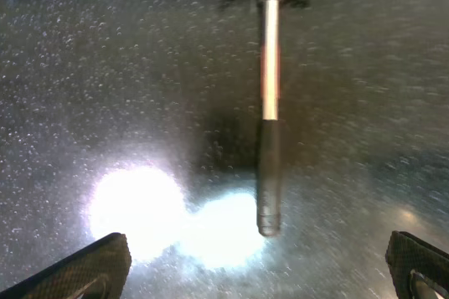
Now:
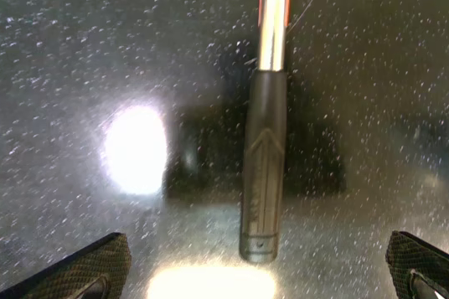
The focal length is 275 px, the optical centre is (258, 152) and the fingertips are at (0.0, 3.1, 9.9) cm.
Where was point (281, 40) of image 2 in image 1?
[277, 97]
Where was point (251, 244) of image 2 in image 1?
[264, 221]
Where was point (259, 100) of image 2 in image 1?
[268, 140]
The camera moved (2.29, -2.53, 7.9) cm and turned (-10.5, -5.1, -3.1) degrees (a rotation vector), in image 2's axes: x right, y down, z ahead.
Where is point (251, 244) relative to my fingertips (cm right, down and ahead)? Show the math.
Match in image 1: (264, 221)
Lens distortion: small
Corrected for the turn = (264, 221) rotated by (10.5, 5.1, 3.1) degrees = (286, 170)
Shift in y = 170 - 244 = -74 px
Pixels from centre = 170 - 152 = 18 px
Depth = (focal length × move down - pixels from centre × move ahead) / shift = (275 × (-2.53) - 18 × 7.9) / (-74) = (-695.75 - 142.2) / (-74) = -837.95 / (-74) = 11.3 cm
Right of the camera = (x - centre x) × depth / focal length = (251 - 258) × 11.3 / 275 = -0.3 cm
Down from the camera = (y - centre y) × depth / focal length = (244 - 152) × 11.3 / 275 = 3.8 cm
Offset = (right, down, depth) - fingertips = (-0.3, 3.8, 11.3) - (0.0, 3.1, 9.9) = (-0.3, 0.7, 1.4) cm
Between the fingers? maybe
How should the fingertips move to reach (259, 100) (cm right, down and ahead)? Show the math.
Match in image 1: (268, 140)
Lens distortion: small
Corrected for the turn = (268, 140) rotated by (10.5, 5.1, 3.1) degrees = (295, 89)
Shift in x = 295 - 259 = 36 px
Pixels from centre = 295 - 258 = 37 px
Depth = (focal length × move right - pixels from centre × move ahead) / shift = (275 × 2.29 - 37 × 7.9) / 36 = (629.75 - 292.3) / 36 = 337.45 / 36 = 9.4 cm
Right of the camera = (x - centre x) × depth / focal length = (259 - 258) × 9.4 / 275 = 0.0 cm
Down from the camera = (y - centre y) × depth / focal length = (100 - 152) × 9.4 / 275 = -1.8 cm
Offset = (right, down, depth) - fingertips = (0.0, -1.8, 9.4) - (0.0, 3.1, 9.9) = (0.0, -4.9, -0.5) cm
Between the fingers? no
